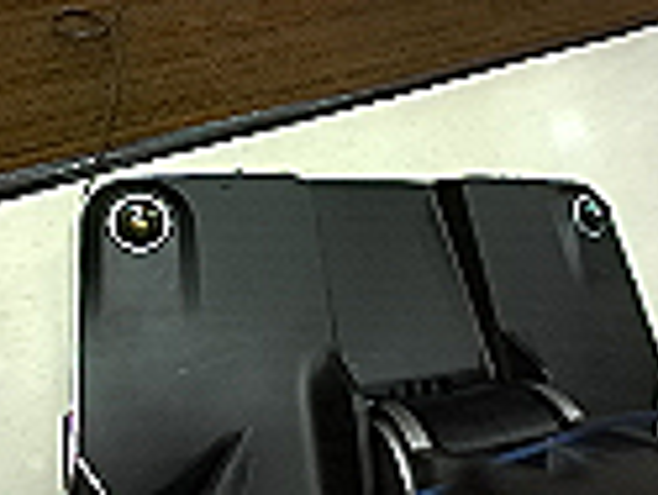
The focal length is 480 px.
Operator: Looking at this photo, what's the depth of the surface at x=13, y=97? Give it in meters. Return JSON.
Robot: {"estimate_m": 0.684}
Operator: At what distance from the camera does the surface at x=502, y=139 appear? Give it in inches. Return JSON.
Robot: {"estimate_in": 40.1}
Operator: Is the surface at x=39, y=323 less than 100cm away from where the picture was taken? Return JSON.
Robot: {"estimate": true}
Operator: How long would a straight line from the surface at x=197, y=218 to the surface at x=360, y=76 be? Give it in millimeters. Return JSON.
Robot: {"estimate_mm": 591}
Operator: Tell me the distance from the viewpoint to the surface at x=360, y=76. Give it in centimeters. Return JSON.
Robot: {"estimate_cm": 91.7}
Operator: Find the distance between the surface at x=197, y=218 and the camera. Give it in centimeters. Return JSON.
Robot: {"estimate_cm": 44.4}
